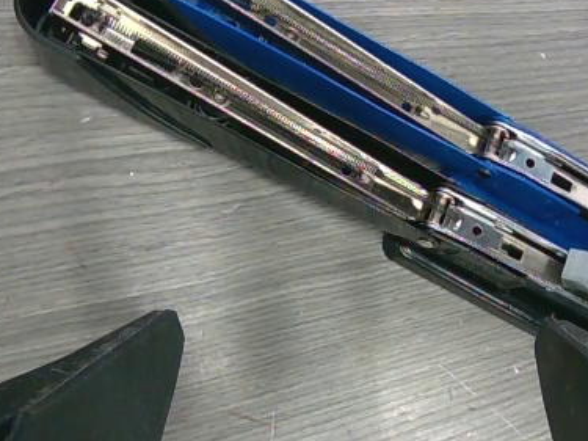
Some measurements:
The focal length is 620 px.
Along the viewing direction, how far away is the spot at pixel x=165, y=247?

8.2 inches

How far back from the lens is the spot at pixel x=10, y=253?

7.7 inches

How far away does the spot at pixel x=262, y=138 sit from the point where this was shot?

8.1 inches

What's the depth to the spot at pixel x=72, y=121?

8.2 inches

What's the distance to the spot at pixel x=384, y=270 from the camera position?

9.0 inches

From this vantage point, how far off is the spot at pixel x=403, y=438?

8.7 inches

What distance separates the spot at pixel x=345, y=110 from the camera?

8.5 inches

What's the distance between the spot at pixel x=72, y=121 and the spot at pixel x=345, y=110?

3.5 inches

